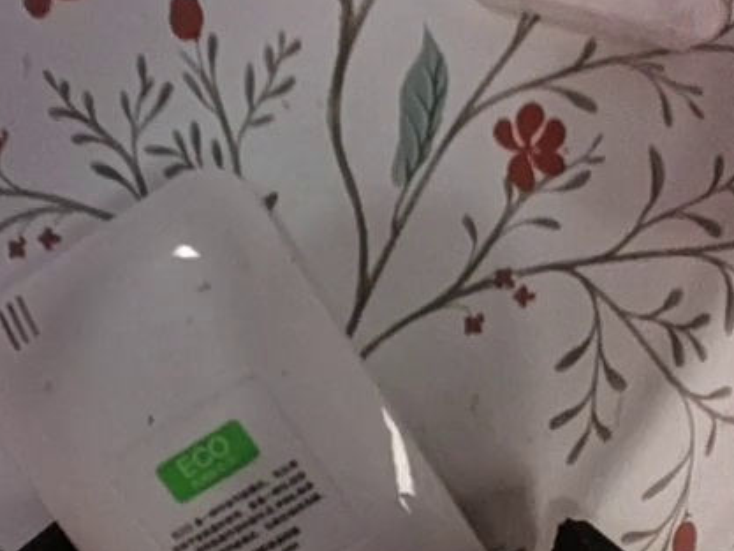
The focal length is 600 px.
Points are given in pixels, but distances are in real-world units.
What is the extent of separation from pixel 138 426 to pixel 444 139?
70mm

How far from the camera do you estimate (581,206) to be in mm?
107

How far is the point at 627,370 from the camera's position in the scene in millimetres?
108

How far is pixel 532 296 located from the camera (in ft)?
0.346

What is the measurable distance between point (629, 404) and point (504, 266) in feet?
0.125

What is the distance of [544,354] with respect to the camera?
10.6 cm

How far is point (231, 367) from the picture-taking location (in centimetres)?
8.9

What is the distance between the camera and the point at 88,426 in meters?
0.085

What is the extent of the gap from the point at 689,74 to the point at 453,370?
7.9 cm

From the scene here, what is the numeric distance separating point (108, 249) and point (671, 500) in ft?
0.394

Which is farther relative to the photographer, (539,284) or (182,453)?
(539,284)

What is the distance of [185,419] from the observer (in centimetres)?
8.6

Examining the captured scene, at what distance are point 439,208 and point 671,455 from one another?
0.071 meters

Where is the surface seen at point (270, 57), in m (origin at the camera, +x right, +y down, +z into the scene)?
(-0.017, -0.038, 0.099)

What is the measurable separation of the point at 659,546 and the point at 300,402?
8.6 centimetres

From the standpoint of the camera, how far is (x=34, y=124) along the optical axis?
9.4 centimetres

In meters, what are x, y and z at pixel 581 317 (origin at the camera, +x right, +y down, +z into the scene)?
(0.040, 0.008, 0.107)

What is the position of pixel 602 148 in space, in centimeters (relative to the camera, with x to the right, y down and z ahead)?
(4.5, -2.4, 10.7)

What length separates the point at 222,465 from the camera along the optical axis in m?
0.086
